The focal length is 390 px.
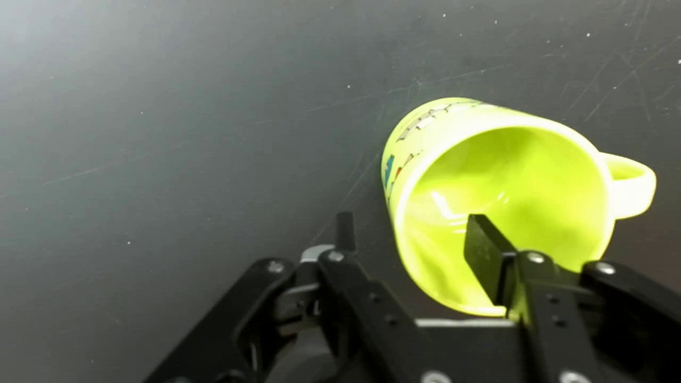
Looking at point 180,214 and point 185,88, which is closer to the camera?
point 185,88

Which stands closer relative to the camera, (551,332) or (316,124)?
(551,332)

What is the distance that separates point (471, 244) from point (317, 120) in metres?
0.121

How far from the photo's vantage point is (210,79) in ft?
0.756

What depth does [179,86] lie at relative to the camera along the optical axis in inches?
9.14

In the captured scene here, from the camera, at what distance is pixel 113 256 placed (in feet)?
0.885

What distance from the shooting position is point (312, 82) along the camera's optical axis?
0.230 meters

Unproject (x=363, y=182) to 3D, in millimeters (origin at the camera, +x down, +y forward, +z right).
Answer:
(-7, 249, 13)

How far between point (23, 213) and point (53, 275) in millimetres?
48

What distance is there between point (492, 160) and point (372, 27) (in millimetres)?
102

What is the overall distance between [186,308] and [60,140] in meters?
0.137

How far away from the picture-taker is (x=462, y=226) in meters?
0.229

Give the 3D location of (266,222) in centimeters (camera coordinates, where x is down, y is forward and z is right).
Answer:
(1.9, 25.9, -5.0)

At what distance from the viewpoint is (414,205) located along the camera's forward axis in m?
0.234

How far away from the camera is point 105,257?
0.270 m

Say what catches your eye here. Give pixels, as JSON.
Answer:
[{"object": "handle", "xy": [636, 194]}]

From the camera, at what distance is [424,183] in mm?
236

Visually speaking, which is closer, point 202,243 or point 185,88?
point 185,88
